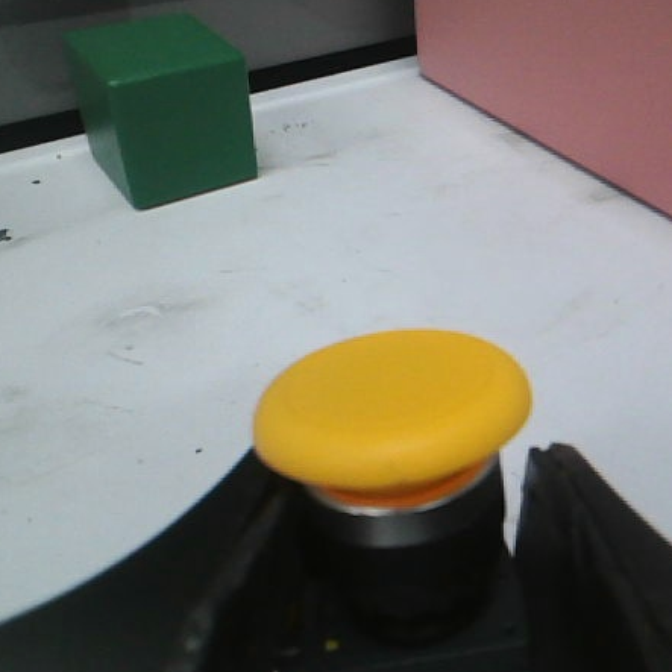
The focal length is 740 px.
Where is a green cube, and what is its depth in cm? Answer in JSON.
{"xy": [163, 105], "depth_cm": 25.4}
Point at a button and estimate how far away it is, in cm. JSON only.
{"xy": [393, 431], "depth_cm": 9.5}
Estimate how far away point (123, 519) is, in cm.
17.4
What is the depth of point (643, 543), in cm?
8.6
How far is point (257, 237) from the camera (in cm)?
26.5
